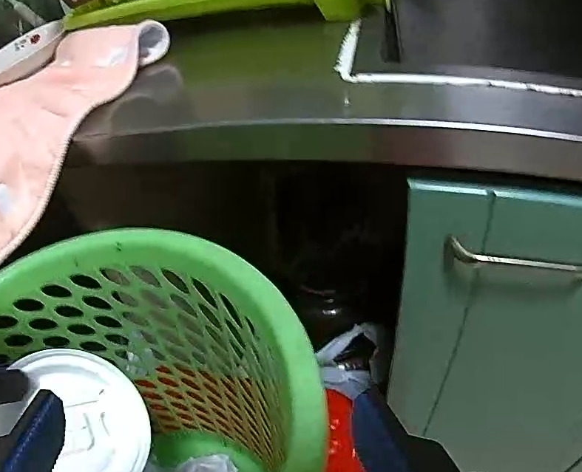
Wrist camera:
<question>At what distance from the camera does point x=337, y=350 appear (cm)? Answer in a sentence.</question>
<answer>I'd estimate 60.2 cm.</answer>
<question>Estimate depth: point x=0, y=105. (Unit: cm) Answer in a sentence.</question>
<answer>It's about 43.1 cm away.</answer>
<question>What's nearer the camera in this picture, point x=331, y=74 or point x=577, y=215? Tell me briefly.</question>
<answer>Point x=577, y=215.</answer>
<question>If I'm looking through this camera, how far away is point x=149, y=273 (cm)? Answer in a sentence.</question>
<answer>The camera is 28.0 cm from point x=149, y=273.</answer>
<question>Could you work out the distance between point x=577, y=215 and point x=0, y=105 (cm)? Tell me briefly.</question>
<answer>Straight line: 57.2 cm.</answer>
<question>From the viewpoint of this shot, is point x=63, y=180 under 66 cm away?</question>
<answer>yes</answer>
